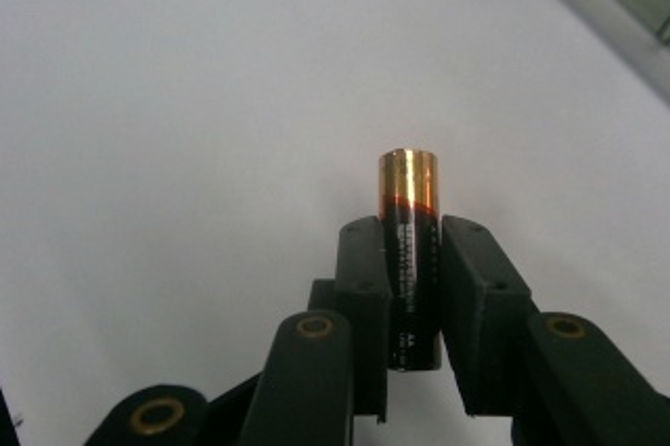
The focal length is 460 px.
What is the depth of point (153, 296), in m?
0.14
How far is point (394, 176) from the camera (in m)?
0.11
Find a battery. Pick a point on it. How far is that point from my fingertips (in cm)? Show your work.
Where the fingertips would meet: pixel (403, 262), depth: about 11.2 cm
Battery: pixel (409, 195), depth: about 10.3 cm
Ahead = object depth - fingertip depth = 10.3 - 11.2 = -0.9 cm
Right of the fingertips: about 0.1 cm
Down from the fingertips: about -1.6 cm
Total distance = sqrt(ahead^2 + right^2 + down^2) = sqrt((-0.9)^2 + 0.1^2 + (-1.6)^2) = 1.8 cm
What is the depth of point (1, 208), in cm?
15.8
